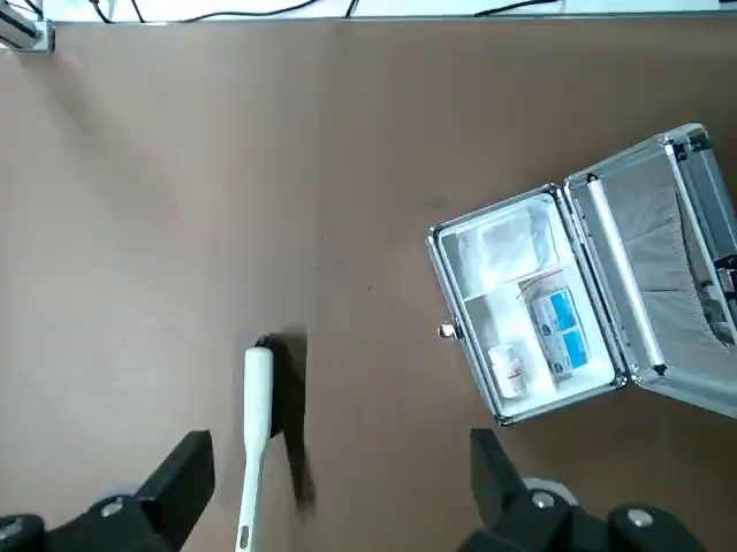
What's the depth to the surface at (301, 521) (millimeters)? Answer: It's about 662 mm away.
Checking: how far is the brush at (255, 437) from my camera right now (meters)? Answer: I'd say 0.60 m.
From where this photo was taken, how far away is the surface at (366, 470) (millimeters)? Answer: It's about 652 mm away.
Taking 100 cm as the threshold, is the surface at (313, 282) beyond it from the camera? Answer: No.
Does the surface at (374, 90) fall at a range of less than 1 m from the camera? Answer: Yes.
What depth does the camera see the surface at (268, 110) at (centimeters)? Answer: Its depth is about 64 cm.
